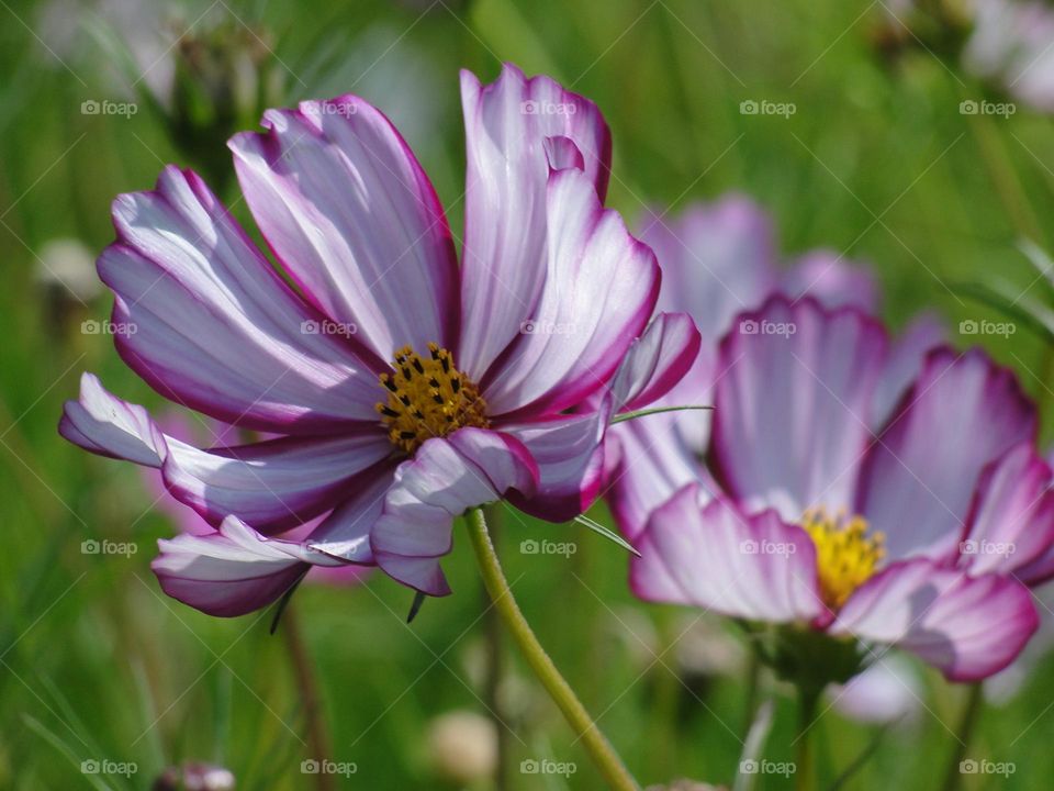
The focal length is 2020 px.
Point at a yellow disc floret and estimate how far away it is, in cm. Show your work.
Position in the image: (428, 398)
Endpoints: (379, 402), (482, 399)
Size in the image = √((482 − 379)² + (402 − 399)²) = 103 px
Actual size ≈ 1.3 cm
Distance = focal length × actual size ÷ size in the image = 2020 × 1.3 ÷ 103 = 25.5 cm
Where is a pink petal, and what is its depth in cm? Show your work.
Position in the image: (227, 469)
Endpoints: (59, 426), (346, 489)
Size in the image = √((346 − 59)² + (489 − 426)²) = 294 px
Actual size ≈ 3.6 cm
Distance = focal length × actual size ÷ size in the image = 2020 × 3.6 ÷ 294 = 24.7 cm
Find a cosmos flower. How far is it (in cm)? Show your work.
Position in the image: (381, 338)
Endpoints: (87, 448), (627, 233)
Size in the image = √((627 − 87)² + (448 − 233)²) = 581 px
Actual size ≈ 7.3 cm
Distance = focal length × actual size ÷ size in the image = 2020 × 7.3 ÷ 581 = 25.4 cm
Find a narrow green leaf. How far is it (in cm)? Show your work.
Position in the image: (652, 411)
Endpoints: (612, 418), (711, 407)
Size in the image = √((711 − 612)² + (418 − 407)²) = 100 px
Actual size ≈ 1.2 cm
Distance = focal length × actual size ÷ size in the image = 2020 × 1.2 ÷ 100 = 24.2 cm
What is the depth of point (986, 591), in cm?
25.4
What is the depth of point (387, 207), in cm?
26.3
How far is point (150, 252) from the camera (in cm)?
25.1
